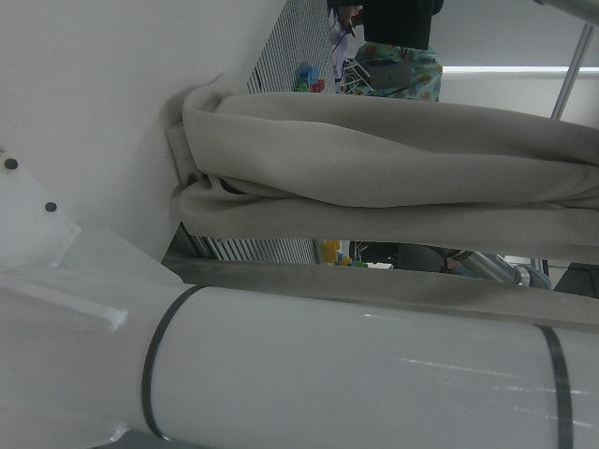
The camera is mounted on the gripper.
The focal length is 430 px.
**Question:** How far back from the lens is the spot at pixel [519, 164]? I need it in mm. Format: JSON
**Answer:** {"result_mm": 606}

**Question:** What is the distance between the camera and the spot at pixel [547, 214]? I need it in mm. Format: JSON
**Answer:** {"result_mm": 601}

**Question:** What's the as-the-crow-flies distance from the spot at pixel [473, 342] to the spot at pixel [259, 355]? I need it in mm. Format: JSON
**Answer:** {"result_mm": 141}

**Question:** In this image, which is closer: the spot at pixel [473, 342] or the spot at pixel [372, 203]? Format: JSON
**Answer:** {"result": "spot at pixel [473, 342]"}

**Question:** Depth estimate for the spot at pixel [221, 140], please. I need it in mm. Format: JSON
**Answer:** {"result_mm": 600}

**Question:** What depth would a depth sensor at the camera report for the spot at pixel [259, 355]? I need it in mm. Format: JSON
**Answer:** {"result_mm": 292}

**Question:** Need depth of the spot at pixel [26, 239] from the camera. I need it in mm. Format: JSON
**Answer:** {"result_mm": 411}

